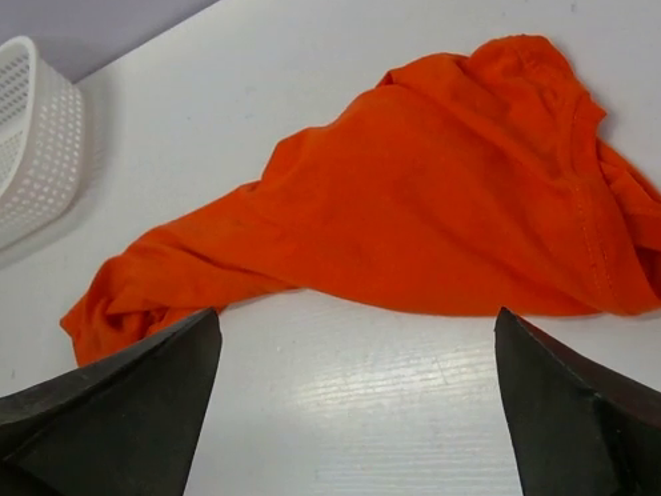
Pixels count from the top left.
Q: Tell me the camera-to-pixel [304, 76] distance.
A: About 51.0 centimeters
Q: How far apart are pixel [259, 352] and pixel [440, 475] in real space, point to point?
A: About 18.2 centimeters
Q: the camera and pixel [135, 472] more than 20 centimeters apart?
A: No
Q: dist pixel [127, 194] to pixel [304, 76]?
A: About 25.0 centimeters
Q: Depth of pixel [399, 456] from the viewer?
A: About 35.6 centimeters
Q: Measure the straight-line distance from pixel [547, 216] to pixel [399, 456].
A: About 19.0 centimeters
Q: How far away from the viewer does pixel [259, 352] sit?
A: About 44.6 centimeters
